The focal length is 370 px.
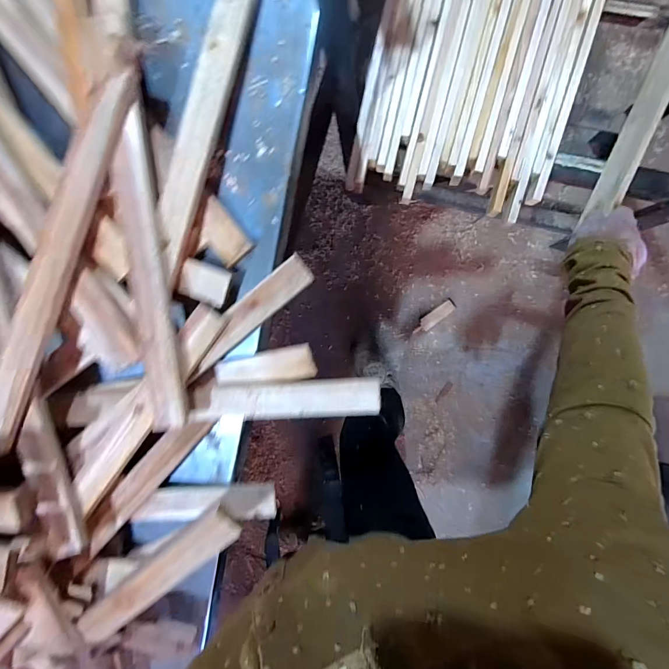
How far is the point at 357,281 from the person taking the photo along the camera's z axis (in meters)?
1.180

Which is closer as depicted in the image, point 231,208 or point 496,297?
point 231,208

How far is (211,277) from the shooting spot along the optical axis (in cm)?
49.3

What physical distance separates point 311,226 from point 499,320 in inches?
26.02

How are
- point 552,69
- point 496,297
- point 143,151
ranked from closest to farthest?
point 143,151 < point 552,69 < point 496,297

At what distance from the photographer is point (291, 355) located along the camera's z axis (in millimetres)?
475

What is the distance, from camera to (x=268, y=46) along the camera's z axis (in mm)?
447

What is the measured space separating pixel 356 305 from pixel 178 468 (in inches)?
30.56

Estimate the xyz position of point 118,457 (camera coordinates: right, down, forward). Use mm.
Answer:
(-273, 155, 467)

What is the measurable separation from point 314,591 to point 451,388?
990 mm

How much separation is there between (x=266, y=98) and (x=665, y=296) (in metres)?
1.288

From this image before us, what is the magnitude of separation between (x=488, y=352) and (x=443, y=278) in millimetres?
275

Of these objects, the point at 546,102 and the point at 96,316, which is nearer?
the point at 96,316

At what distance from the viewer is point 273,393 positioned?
18.55 inches

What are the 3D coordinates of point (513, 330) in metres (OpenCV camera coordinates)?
(0.559, -0.012, 1.153)

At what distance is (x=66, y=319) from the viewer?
47.5 centimetres

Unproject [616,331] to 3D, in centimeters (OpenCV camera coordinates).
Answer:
(28.7, -0.3, 37.6)

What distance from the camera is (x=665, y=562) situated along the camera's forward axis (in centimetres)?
20.0

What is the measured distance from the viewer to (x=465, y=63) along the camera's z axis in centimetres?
61.1

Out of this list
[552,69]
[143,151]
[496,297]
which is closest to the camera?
[143,151]

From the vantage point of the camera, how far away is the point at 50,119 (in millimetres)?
521

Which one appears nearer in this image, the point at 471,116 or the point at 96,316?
the point at 96,316

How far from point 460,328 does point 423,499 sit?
0.587m
